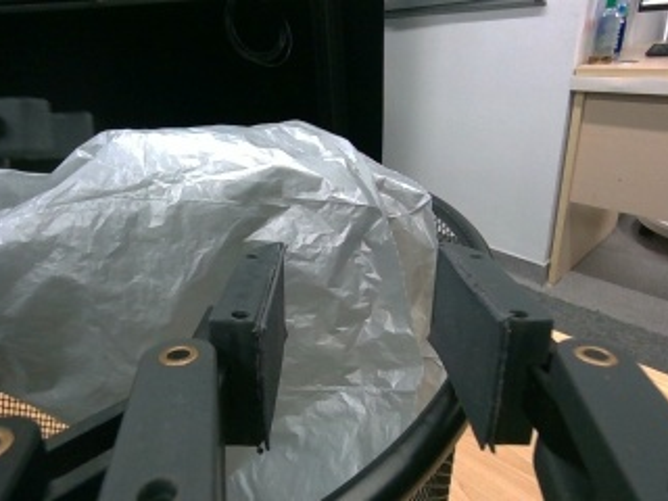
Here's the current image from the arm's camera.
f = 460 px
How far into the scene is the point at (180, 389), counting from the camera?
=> It's about 0.06 m away.
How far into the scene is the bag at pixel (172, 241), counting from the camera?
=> It's about 0.16 m away.
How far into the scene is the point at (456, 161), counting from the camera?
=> It's about 1.72 m away.
